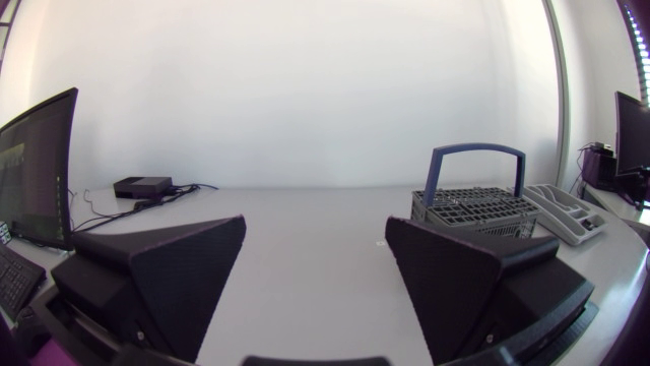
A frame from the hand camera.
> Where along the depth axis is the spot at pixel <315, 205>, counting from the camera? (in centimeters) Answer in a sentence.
From the viewpoint of this photo, the spot at pixel <315, 205> is 65.3 centimeters away.
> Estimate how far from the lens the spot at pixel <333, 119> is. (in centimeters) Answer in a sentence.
Seen from the camera, the spot at pixel <333, 119> lies at a depth of 77.9 centimeters.
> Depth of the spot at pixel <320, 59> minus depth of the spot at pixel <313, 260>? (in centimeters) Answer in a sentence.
The difference in camera distance, the spot at pixel <320, 59> minus the spot at pixel <313, 260>, is 34.3 centimeters.
